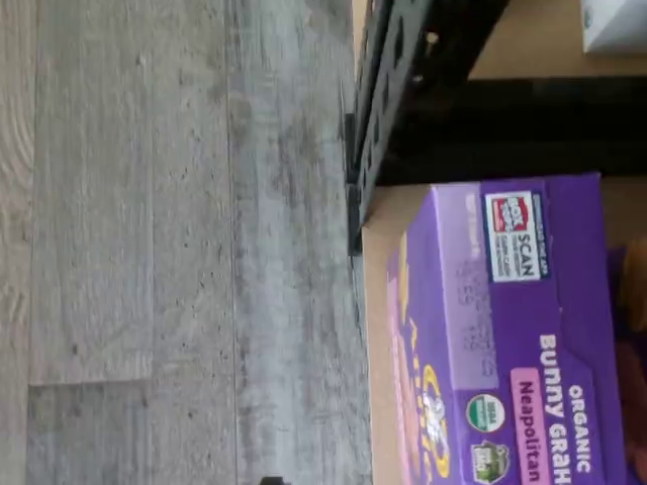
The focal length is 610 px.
| farther of pixel (424, 424) and pixel (346, 234) | pixel (346, 234) |
| pixel (141, 404) distance to camera | 42.1 centimetres |
| pixel (17, 460) observed depth | 41.3 centimetres |
| pixel (281, 179) range from camera | 45.2 centimetres |
| range to pixel (115, 216) | 44.2 centimetres |
| depth of pixel (34, 225) | 44.0 centimetres |
